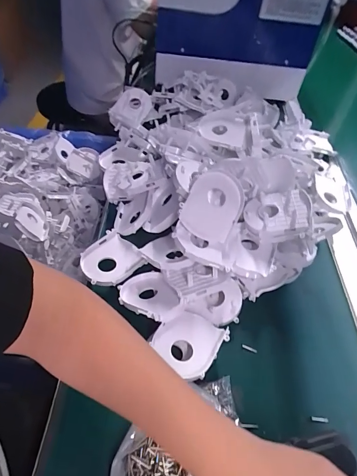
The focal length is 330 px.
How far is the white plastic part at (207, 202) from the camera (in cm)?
38.7
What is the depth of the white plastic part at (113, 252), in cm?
42.9
